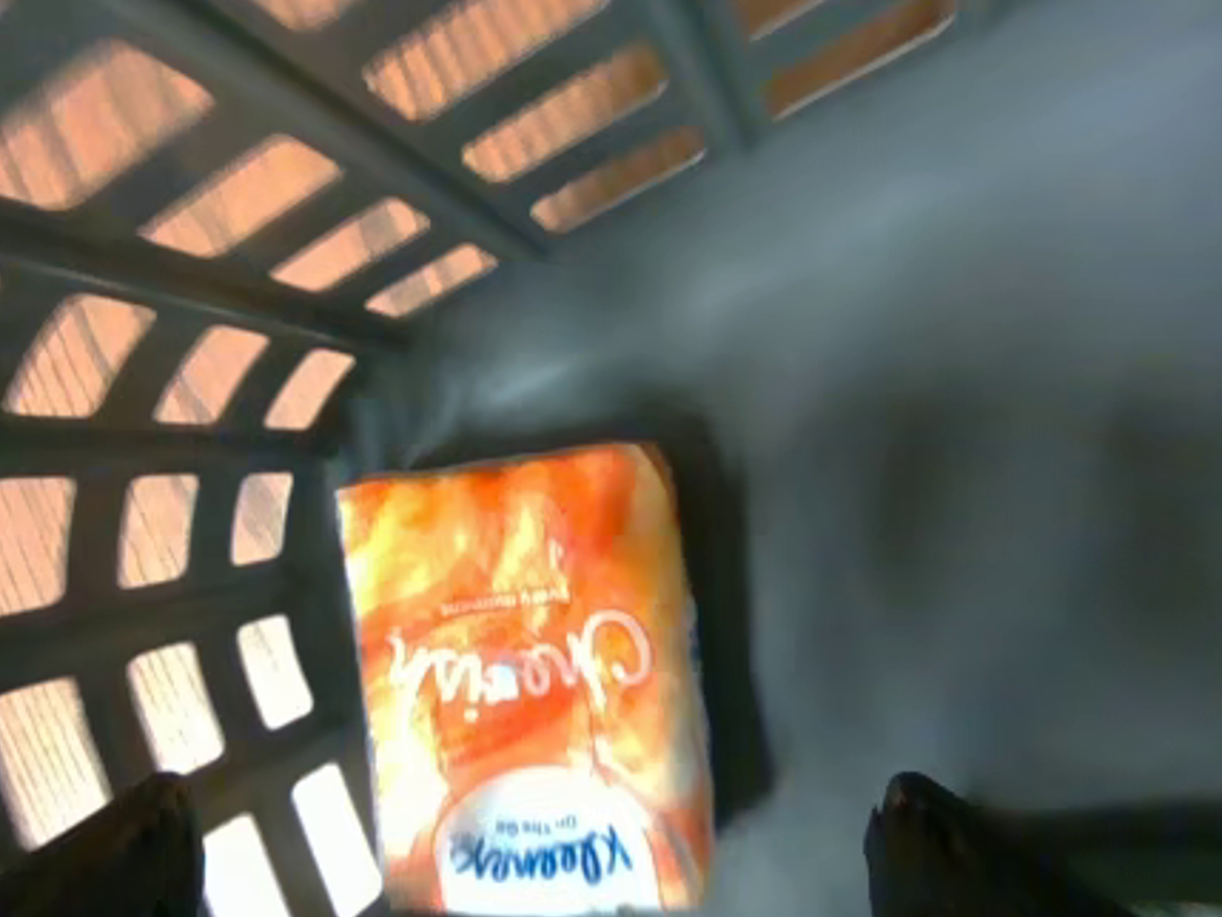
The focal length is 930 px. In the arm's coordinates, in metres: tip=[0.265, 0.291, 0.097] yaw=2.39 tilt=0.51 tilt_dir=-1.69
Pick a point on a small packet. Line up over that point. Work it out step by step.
Small packet: at (511, 556)
Going straight down, the gripper lands at: (623, 706)
Gap right in the image ≈ -0.018 m
Gap up in the image ≈ 0.023 m
Image right, in the arm's axes = (cos(yaw), sin(yaw)) = (cos(2.39), sin(2.39)) = (-0.731, 0.683)
Image up, in the arm's axes = (-sin(yaw), cos(yaw)) = (-0.683, -0.731)
Move = gap right · image right + gap up · image up = -0.018 · (-0.731, 0.683) + 0.023 · (-0.683, -0.731) = (-0.003, -0.029) m
Goal = tip + move = (0.265, 0.291) + (-0.003, -0.029) = (0.262, 0.262) m
Distance to move = √((-0.003)² + (-0.029)²) = 0.029 m
Lined up to begin with (within 0.02 m)? 0.029 ≥ 0.02, so no
